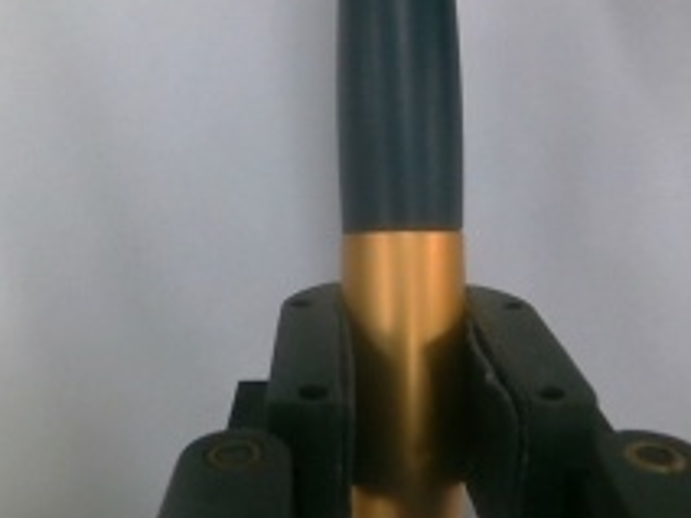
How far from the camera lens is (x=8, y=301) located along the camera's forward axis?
0.15 meters

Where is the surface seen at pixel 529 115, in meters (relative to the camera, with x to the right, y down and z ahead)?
(0.038, -0.029, 0.147)

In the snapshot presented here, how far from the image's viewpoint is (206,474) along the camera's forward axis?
0.06 m

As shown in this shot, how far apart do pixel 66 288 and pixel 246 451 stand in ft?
0.32

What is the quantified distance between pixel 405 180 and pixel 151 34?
94 millimetres

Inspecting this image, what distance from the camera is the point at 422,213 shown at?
0.09m

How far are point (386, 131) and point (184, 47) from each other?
0.281 ft

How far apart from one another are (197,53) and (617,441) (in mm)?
120

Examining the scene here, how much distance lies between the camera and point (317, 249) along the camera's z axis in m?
0.15

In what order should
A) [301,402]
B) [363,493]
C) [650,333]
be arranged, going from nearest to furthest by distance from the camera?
1. [301,402]
2. [363,493]
3. [650,333]

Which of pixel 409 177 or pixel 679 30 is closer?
pixel 409 177

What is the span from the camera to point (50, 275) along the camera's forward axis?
149 mm

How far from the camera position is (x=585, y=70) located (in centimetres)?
14.8

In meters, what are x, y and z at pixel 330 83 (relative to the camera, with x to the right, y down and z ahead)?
(-0.003, -0.037, 0.151)

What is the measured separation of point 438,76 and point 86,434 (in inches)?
4.10

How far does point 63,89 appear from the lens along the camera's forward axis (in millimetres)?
154

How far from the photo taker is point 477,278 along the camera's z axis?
143mm

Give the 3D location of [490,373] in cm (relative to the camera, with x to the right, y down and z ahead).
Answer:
(1.6, 1.3, 7.9)

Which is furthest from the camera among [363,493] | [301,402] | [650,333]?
[650,333]

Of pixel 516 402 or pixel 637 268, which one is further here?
pixel 637 268

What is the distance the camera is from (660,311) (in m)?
0.14

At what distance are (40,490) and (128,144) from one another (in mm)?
74

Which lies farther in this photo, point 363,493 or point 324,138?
point 324,138
